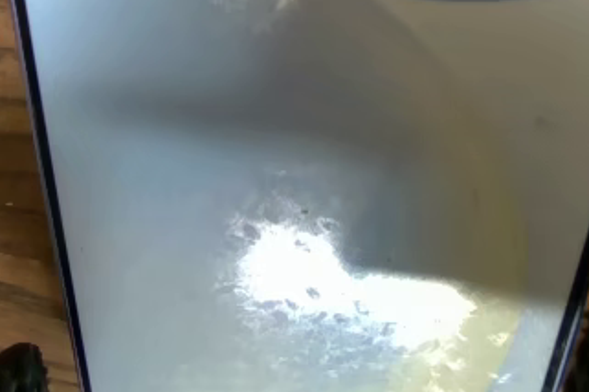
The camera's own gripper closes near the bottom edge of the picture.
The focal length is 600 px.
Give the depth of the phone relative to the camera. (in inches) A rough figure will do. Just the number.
3
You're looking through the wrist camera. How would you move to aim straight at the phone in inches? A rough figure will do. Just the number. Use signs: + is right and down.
0, -2
